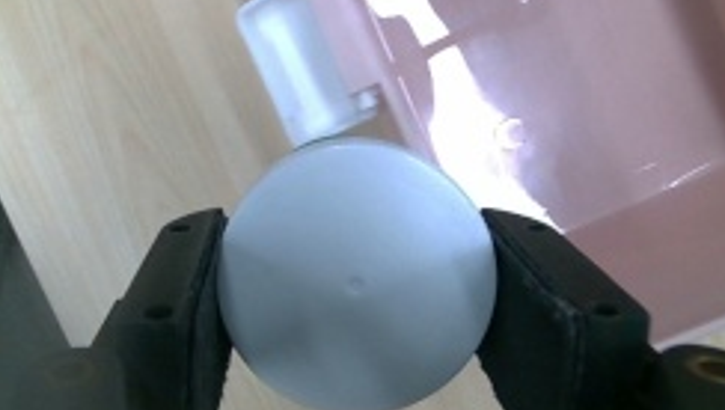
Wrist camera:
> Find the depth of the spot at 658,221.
279 mm
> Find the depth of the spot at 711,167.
296 mm
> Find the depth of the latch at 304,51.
190 mm
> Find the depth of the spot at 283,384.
90 mm
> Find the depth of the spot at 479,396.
306 mm
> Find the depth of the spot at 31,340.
366 mm
